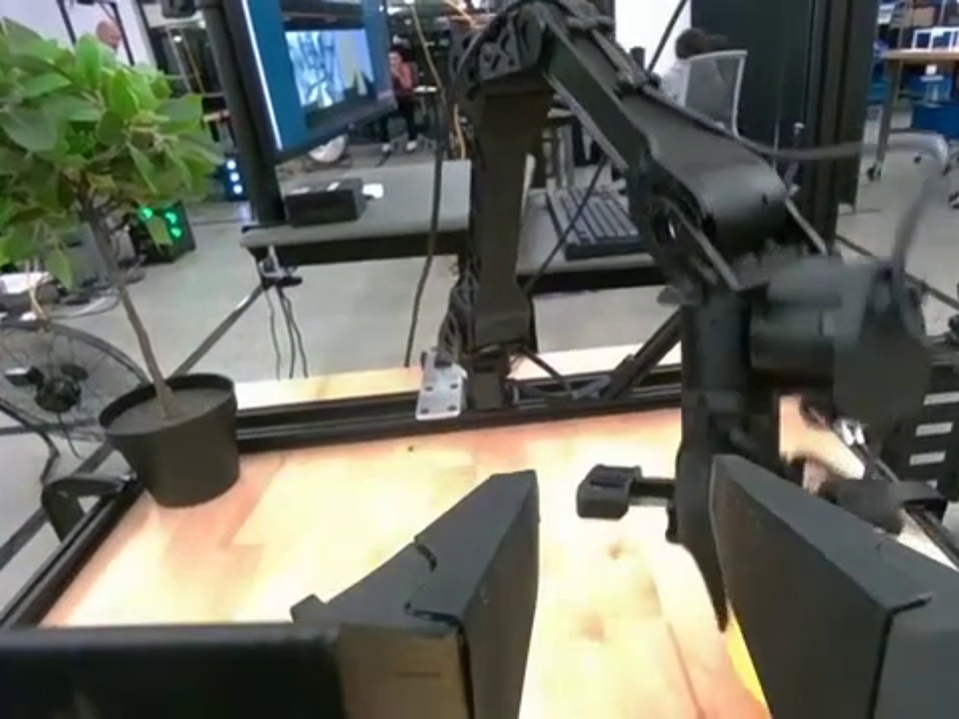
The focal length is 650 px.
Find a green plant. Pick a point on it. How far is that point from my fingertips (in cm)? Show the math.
Where the fingertips would meet: at (618, 480), depth: about 11.0 cm
Green plant: at (62, 142), depth: about 45.2 cm
Ahead = object depth - fingertip depth = 45.2 - 11.0 = 34.2 cm
Right of the fingertips: about -36.1 cm
Down from the fingertips: about -17.8 cm
Total distance = sqrt(ahead^2 + right^2 + down^2) = sqrt(34.2^2 + (-36.1)^2 + (-17.8)^2) = 52.8 cm
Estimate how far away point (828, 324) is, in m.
0.288
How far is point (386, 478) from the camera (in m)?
0.656
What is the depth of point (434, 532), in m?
0.078
